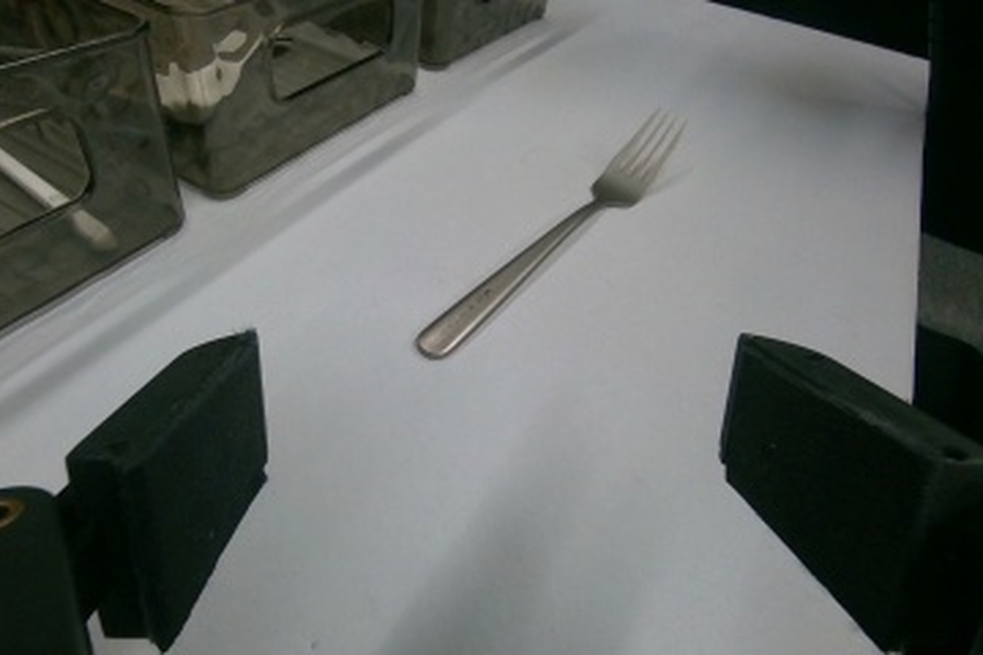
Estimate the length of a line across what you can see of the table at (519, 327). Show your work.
Real size ~ 34.1 cm
Edges: (17, 327), (913, 327)
Size in the image = 913 - 17 = 896 px
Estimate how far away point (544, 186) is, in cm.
28.6
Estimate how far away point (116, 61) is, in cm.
17.9
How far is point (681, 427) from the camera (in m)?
0.197
